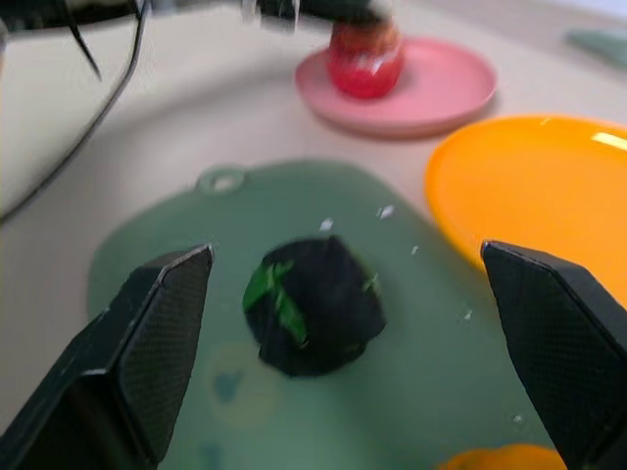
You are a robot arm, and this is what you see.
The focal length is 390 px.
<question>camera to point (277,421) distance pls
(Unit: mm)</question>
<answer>170 millimetres</answer>
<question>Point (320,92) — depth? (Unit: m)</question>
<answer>0.39 metres</answer>
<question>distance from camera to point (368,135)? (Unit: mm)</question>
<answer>334 millimetres</answer>
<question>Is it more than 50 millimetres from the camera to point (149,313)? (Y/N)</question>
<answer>Y</answer>
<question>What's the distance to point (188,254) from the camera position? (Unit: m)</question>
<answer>0.08 metres</answer>
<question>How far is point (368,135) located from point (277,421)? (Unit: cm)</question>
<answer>24 centimetres</answer>
